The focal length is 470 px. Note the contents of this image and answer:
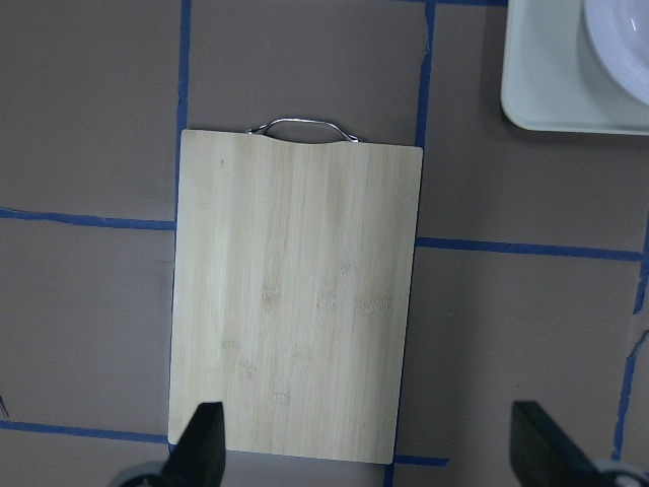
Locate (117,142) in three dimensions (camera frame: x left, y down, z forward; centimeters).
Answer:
(21.7, -10.6, 48.6)

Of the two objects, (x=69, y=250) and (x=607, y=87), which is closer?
(x=607, y=87)

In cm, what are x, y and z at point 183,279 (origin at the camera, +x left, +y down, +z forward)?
(15.0, 3.5, 49.1)

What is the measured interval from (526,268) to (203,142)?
35.3cm

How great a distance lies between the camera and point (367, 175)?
1.550 ft

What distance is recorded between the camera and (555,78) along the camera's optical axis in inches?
18.02

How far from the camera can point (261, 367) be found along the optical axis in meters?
0.50

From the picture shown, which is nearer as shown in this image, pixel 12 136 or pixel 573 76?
pixel 573 76

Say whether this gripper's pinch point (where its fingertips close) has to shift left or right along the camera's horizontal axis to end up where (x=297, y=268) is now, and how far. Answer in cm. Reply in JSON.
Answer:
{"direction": "left", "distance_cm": 4.3}

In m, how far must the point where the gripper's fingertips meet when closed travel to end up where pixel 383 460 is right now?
0.39

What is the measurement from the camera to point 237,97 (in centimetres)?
47.6

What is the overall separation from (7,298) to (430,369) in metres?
0.46

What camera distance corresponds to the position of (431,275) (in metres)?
0.49

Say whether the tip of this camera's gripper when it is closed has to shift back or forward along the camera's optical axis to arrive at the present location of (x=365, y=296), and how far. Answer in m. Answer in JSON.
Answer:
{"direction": "forward", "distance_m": 0.325}

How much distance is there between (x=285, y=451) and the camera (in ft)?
1.65

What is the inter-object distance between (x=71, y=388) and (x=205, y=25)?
0.41 meters

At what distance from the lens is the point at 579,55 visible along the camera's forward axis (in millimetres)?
454

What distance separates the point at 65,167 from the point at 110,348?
19.8 centimetres

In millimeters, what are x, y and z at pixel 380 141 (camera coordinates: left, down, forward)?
(-54, -105, 475)

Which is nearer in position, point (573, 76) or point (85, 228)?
point (573, 76)

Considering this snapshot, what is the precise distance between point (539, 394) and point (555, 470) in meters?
0.42

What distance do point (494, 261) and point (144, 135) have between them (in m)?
0.38

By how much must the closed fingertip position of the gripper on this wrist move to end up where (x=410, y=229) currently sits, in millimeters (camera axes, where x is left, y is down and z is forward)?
(-72, -73, 317)

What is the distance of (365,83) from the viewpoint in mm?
470

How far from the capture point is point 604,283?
1.564 feet
